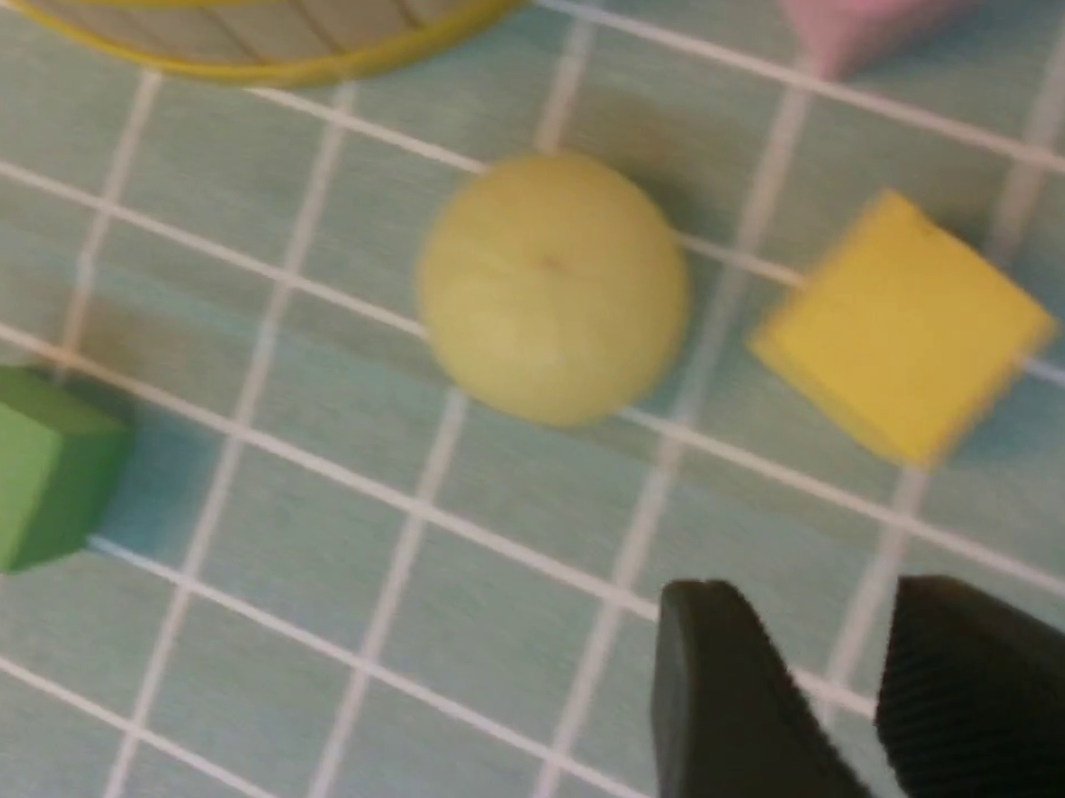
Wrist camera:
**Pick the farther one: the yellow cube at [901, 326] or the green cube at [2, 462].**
green cube

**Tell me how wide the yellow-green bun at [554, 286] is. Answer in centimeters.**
6

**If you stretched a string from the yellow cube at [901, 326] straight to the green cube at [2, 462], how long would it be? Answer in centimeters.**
19

